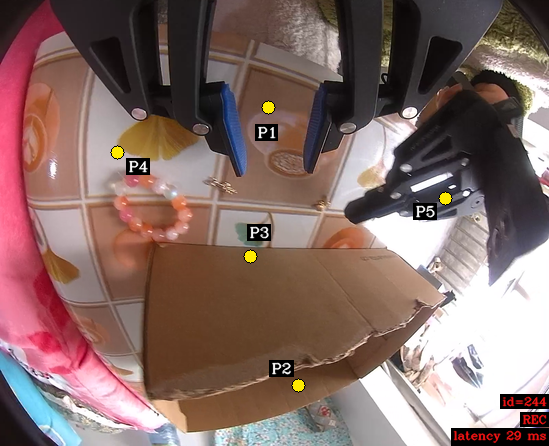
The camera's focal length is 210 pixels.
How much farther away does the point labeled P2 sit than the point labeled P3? 0.086 metres
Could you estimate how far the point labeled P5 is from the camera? 0.134 metres
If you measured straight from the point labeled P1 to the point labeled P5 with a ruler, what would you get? 0.159 metres
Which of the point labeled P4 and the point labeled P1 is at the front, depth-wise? the point labeled P4
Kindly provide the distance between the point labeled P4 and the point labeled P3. 0.124 metres
